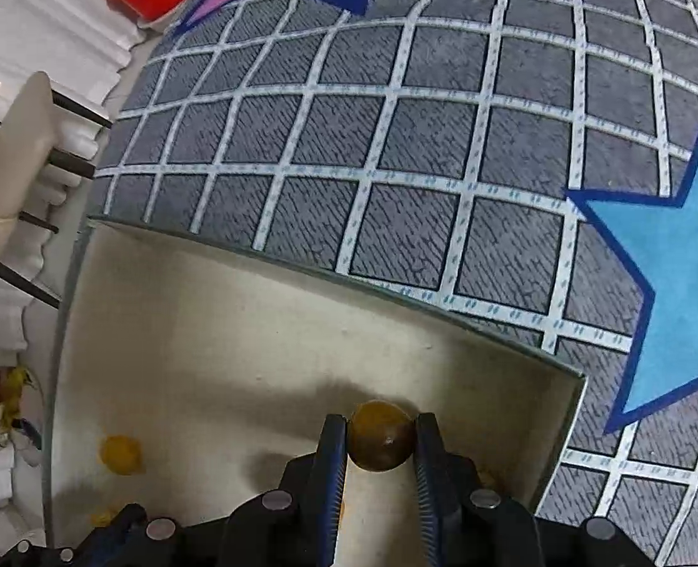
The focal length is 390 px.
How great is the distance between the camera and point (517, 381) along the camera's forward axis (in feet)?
0.378

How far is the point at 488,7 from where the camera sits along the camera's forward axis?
0.146m

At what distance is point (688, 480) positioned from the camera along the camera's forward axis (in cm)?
8.7

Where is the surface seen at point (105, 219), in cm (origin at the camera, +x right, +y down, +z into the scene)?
(-11.1, -3.2, 14.8)

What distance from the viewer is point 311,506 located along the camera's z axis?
0.241ft

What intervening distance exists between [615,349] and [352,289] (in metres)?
0.093

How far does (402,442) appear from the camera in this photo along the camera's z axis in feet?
0.351

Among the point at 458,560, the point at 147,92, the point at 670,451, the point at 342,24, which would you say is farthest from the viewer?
the point at 147,92

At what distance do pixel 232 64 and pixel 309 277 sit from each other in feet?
0.501

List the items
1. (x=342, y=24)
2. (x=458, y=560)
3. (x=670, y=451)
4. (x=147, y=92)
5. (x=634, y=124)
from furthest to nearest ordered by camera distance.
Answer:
(x=147, y=92) > (x=342, y=24) > (x=634, y=124) > (x=670, y=451) > (x=458, y=560)

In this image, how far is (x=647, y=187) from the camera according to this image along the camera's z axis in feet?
0.369

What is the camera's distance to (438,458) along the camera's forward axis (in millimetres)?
89

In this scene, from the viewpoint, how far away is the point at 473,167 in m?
0.135

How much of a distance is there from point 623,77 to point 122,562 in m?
0.233

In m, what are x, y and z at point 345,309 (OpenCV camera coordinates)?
(-0.001, 0.009, 0.138)

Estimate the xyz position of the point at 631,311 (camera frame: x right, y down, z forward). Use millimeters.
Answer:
(98, 7, 108)

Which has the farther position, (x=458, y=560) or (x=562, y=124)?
(x=562, y=124)

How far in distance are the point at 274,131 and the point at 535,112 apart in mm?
114

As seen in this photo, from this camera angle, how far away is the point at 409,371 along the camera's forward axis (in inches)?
5.04

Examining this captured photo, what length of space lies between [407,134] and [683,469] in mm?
171

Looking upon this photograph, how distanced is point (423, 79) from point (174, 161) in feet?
0.429

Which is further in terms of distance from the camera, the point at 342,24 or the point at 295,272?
the point at 342,24
